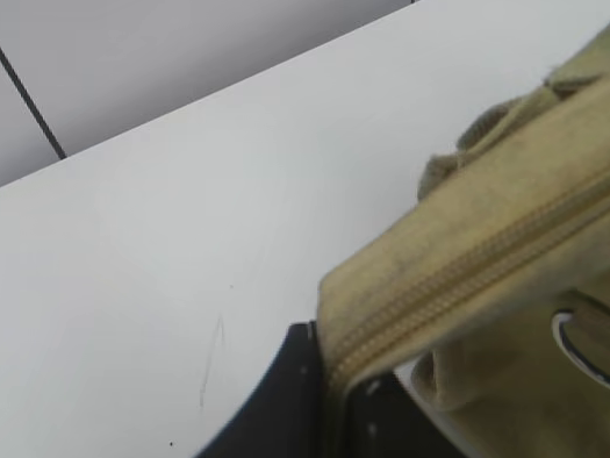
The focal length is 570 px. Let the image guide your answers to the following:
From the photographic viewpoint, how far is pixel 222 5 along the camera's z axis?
18.27 inches

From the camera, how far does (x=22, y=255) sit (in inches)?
15.06

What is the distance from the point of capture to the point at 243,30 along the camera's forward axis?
1.607 feet

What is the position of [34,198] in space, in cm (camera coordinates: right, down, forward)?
(-19.5, -2.2, 41.8)

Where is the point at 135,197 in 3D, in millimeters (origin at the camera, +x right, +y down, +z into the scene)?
(-119, -23, 405)

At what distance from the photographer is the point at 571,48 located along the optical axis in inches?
17.72

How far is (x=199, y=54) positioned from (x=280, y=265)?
0.744ft

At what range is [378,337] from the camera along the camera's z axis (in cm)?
9.0

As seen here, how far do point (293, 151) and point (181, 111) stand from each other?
0.368 ft

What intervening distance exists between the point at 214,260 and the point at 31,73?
19.9 centimetres

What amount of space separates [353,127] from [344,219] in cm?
9.1

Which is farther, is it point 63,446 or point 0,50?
point 0,50

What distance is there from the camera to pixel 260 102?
45.8 cm

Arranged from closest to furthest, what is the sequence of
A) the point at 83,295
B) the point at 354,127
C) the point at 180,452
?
the point at 180,452, the point at 83,295, the point at 354,127

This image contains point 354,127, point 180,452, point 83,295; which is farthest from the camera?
point 354,127

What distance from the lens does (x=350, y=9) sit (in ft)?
1.775

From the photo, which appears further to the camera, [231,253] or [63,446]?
[231,253]

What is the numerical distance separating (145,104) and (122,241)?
0.152 metres

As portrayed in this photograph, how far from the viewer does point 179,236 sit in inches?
14.75

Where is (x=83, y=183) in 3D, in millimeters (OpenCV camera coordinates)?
(-162, -34, 423)

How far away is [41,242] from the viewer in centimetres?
38.8

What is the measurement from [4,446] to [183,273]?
0.414ft

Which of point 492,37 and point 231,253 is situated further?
point 492,37
